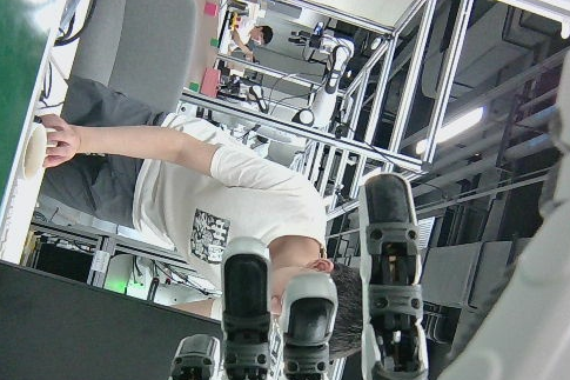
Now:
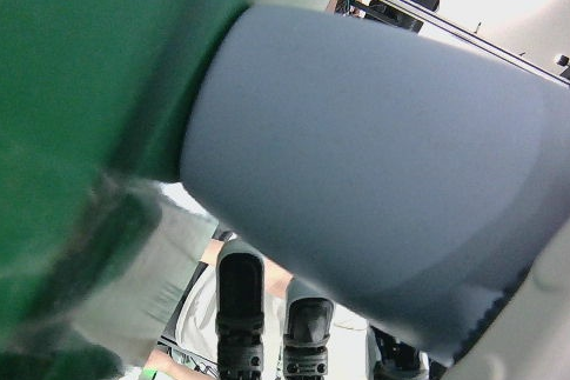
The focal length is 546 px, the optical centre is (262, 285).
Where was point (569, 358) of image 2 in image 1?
moved
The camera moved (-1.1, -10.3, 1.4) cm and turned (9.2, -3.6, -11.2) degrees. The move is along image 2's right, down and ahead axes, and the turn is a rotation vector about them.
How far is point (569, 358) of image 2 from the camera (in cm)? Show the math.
Same point in image 1: it moved, so can't triangulate
Depth by eye ≈ 7.1 cm
